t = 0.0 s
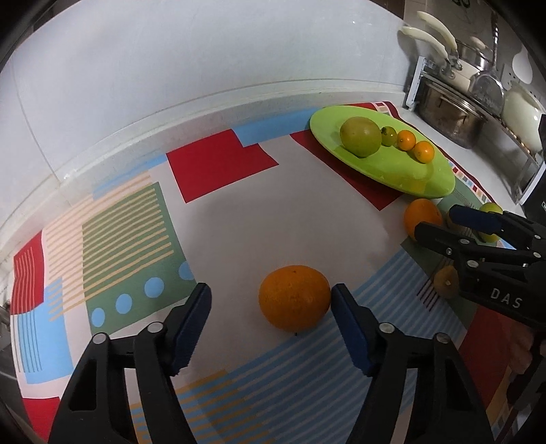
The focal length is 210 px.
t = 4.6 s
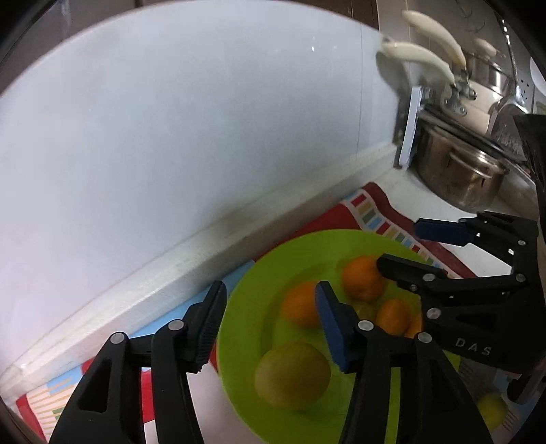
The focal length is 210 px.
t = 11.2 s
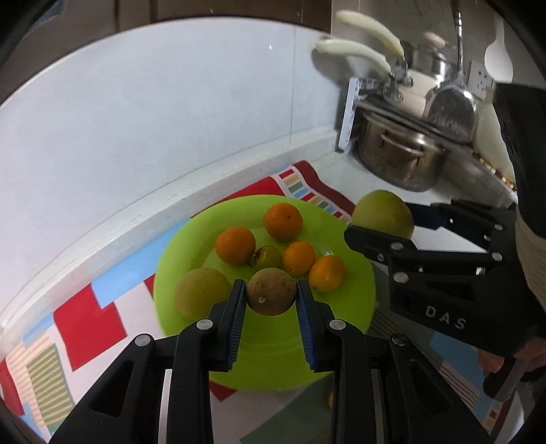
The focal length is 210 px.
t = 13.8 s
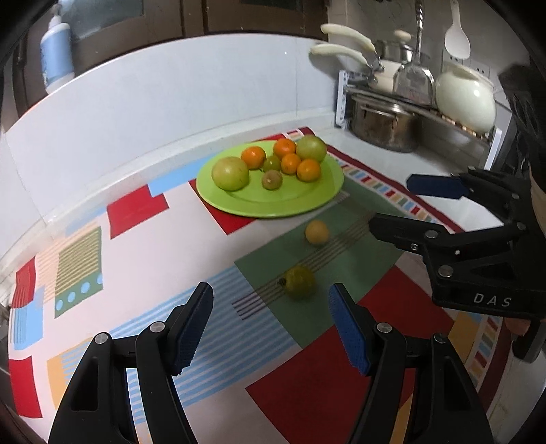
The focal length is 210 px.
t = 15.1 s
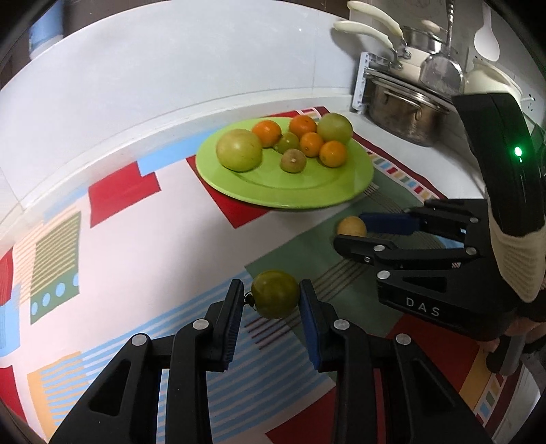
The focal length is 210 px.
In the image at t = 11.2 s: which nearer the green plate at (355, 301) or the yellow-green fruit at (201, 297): The yellow-green fruit
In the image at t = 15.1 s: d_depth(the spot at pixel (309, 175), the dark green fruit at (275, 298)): 12.8 centimetres
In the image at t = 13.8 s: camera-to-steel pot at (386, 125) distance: 37.1 centimetres
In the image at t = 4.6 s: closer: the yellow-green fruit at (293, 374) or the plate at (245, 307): The yellow-green fruit
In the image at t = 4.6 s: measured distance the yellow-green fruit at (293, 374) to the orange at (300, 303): 6.1 centimetres
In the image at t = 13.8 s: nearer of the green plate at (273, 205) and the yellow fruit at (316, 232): The yellow fruit
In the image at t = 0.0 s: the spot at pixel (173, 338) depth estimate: 6.8 centimetres
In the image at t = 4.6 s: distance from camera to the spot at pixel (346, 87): 18.3 centimetres
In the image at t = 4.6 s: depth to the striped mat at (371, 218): 24.3 centimetres
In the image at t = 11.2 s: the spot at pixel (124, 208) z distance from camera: 19.7 centimetres
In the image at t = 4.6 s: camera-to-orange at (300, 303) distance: 15.6 centimetres
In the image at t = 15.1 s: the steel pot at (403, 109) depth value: 31.0 centimetres
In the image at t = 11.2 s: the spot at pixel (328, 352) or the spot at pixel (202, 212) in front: The spot at pixel (328, 352)
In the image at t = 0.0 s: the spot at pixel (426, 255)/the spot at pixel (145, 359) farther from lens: The spot at pixel (426, 255)
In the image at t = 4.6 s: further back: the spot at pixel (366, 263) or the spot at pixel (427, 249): The spot at pixel (427, 249)
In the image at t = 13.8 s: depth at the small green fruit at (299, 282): 16.7 centimetres
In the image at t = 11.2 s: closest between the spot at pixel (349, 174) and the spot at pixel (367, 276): The spot at pixel (367, 276)
